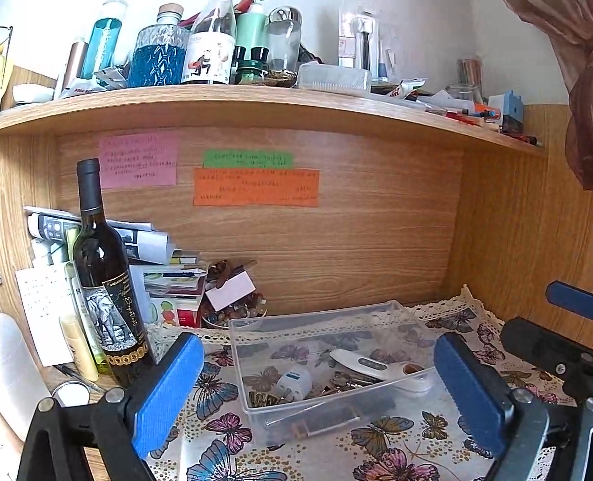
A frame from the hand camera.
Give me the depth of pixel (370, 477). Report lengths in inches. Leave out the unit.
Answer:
8.0
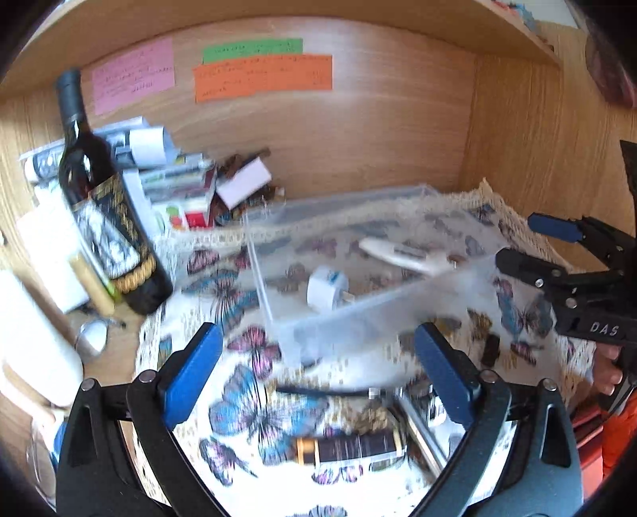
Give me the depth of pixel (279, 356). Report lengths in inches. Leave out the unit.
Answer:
8.0
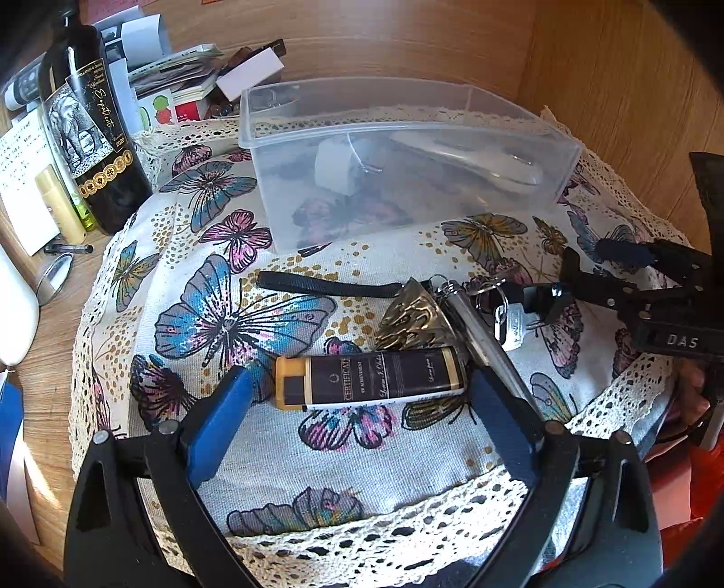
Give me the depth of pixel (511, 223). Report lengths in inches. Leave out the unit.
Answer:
7.4
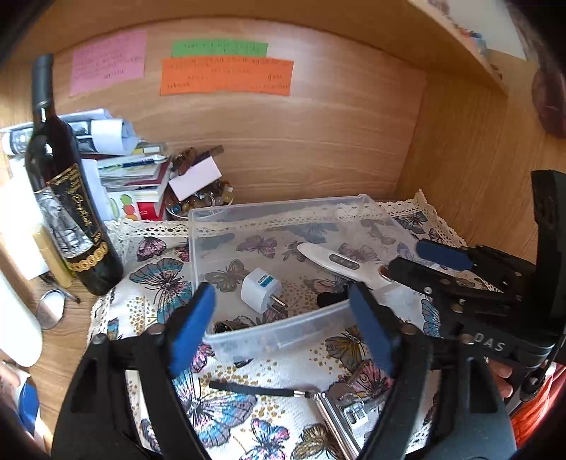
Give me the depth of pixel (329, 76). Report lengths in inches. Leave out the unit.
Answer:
11.9
